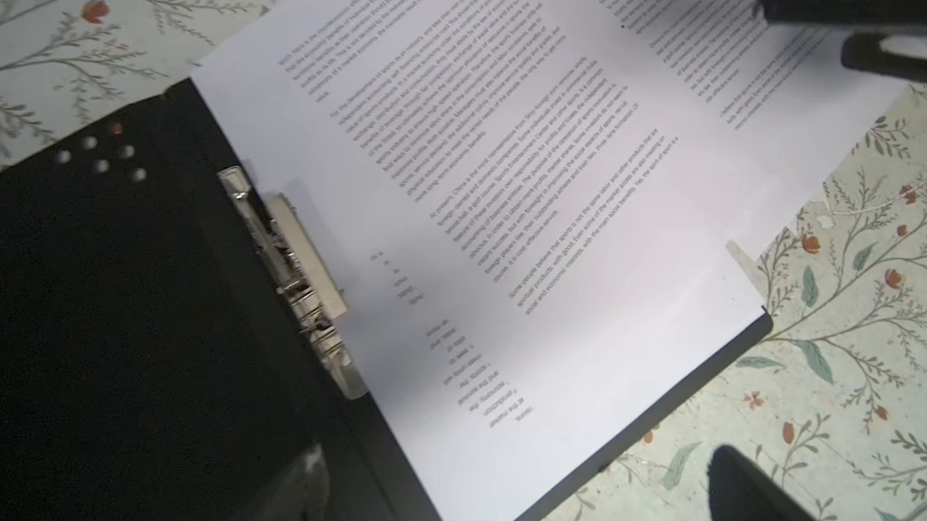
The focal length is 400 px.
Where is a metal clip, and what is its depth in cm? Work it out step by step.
Position in the image: (305, 285)
Edge pixels: (239, 167), (364, 394)
Span in pixels = √((364 − 239)² + (394 − 167)²) = 259 px
Physical span ≈ 13.5 cm
Depth = focal length × physical span ÷ span in pixels = 400 × 13.5 ÷ 259 = 20.8 cm
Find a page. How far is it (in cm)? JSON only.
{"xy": [482, 167], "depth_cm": 24.3}
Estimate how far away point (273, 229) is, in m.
0.221
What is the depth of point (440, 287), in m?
0.228
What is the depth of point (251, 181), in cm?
22.7
